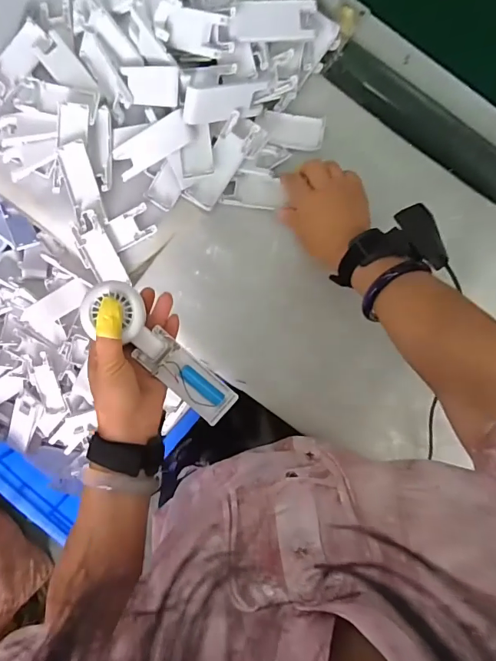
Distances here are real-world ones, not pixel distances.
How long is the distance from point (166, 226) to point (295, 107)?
21.3cm

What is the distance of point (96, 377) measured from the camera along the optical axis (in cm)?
35.7

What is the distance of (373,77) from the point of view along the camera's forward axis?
594 millimetres

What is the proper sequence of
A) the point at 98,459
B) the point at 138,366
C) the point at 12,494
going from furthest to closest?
the point at 12,494, the point at 138,366, the point at 98,459

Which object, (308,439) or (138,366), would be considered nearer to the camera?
(138,366)

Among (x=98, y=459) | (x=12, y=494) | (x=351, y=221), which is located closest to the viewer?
(x=98, y=459)

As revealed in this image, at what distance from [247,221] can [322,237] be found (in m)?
0.108

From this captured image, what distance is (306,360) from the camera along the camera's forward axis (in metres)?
0.609

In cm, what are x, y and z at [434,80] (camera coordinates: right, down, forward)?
(21.1, -30.0, 60.6)

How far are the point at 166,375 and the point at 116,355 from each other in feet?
0.208

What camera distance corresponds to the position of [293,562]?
0.268 metres

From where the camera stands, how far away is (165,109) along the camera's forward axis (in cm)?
53.2

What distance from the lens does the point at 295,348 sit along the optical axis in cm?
60.7

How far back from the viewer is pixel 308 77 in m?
0.571

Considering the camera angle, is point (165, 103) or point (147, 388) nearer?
point (147, 388)

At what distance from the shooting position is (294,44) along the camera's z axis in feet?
1.774

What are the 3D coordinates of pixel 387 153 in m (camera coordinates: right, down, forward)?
(0.154, -0.209, 0.579)

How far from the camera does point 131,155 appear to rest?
21.06 inches

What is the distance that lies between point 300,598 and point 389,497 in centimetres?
9.8

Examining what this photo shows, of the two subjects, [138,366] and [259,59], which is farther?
[259,59]

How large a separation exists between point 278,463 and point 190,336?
205mm

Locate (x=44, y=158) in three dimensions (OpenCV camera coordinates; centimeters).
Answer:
(-26.7, -22.0, 53.0)

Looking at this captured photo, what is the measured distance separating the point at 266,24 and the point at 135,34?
0.490ft
